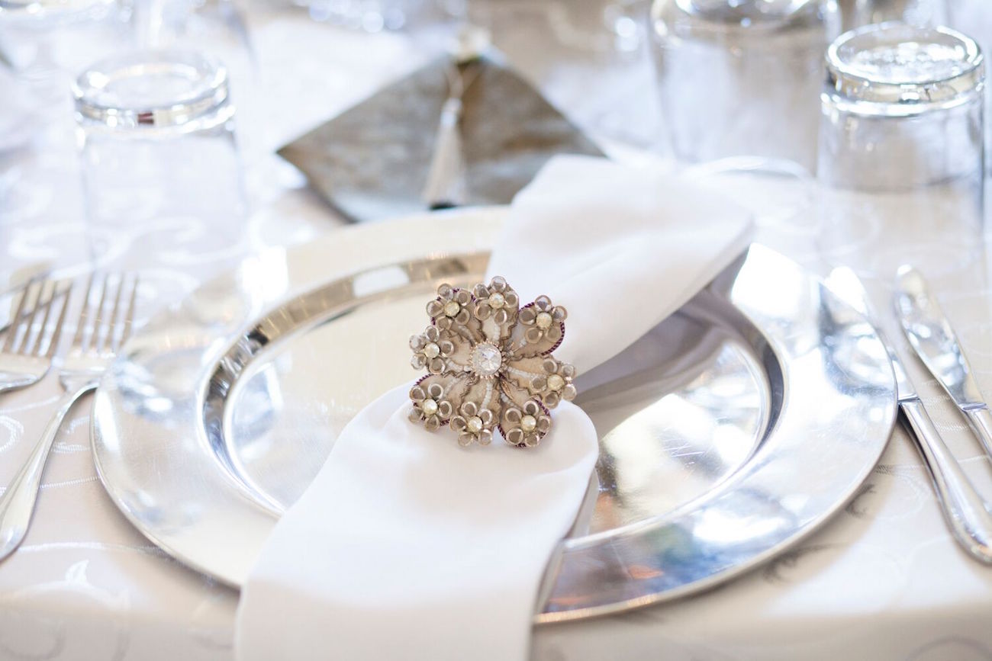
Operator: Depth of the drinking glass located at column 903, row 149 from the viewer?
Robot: 0.759 m
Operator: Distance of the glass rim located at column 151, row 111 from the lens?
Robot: 0.775 m
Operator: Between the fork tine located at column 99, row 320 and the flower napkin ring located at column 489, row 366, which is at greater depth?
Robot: the fork tine
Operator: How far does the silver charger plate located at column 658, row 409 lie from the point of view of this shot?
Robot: 0.650 m
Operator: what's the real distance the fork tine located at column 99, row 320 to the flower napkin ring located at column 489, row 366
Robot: 0.217 m
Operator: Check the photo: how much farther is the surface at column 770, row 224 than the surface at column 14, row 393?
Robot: 0.104 m
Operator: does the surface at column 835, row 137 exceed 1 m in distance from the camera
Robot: no
